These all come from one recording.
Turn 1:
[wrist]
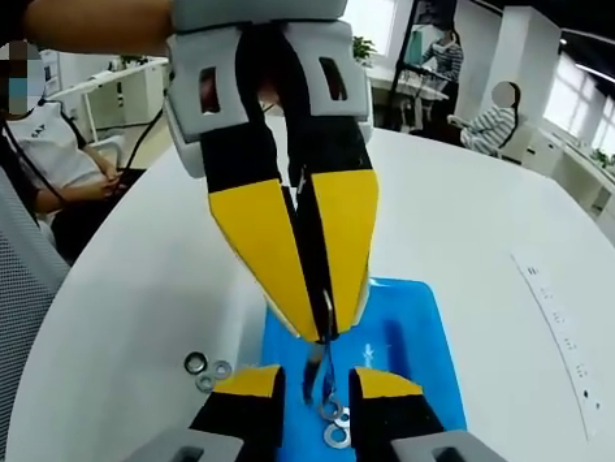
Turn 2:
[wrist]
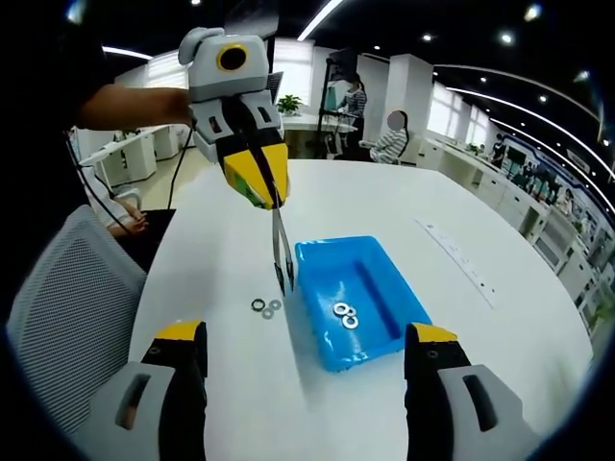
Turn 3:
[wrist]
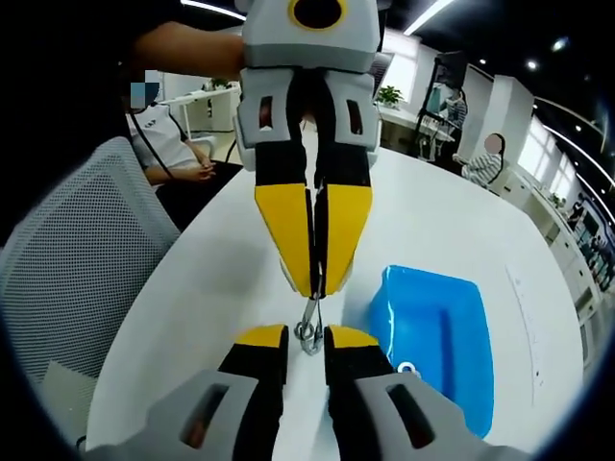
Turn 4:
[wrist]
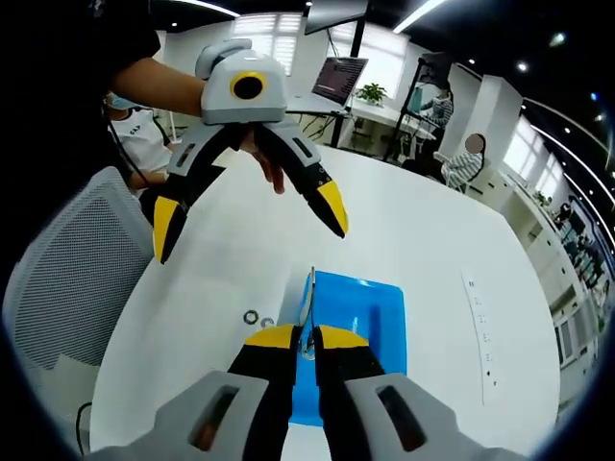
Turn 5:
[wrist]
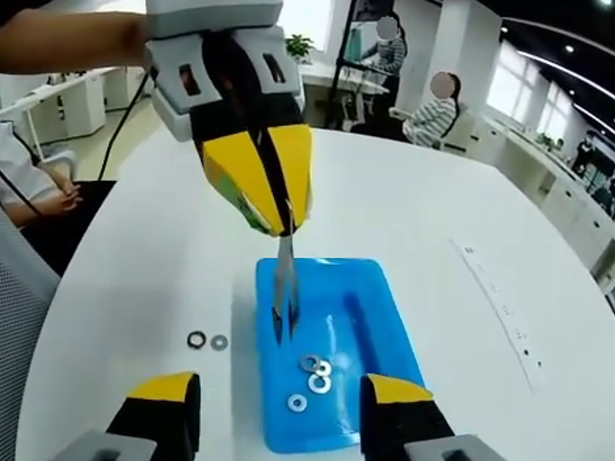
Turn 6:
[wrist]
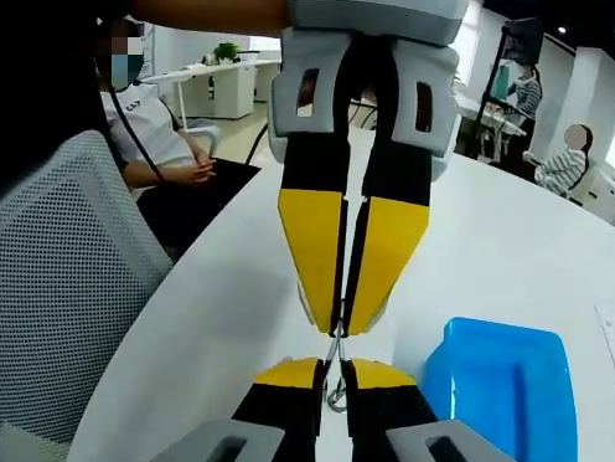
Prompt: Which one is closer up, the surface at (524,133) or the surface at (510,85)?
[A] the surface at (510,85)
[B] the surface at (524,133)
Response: [A] the surface at (510,85)

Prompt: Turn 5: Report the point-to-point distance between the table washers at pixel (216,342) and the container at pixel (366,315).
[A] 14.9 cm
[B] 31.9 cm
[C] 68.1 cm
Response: [A] 14.9 cm

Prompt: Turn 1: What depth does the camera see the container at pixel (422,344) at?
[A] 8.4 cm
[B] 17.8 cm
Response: [B] 17.8 cm

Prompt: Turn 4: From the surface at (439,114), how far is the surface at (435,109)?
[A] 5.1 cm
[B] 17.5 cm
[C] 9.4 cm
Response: [C] 9.4 cm

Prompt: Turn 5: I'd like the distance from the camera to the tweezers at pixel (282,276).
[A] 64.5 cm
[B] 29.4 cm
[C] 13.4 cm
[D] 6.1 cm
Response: [C] 13.4 cm

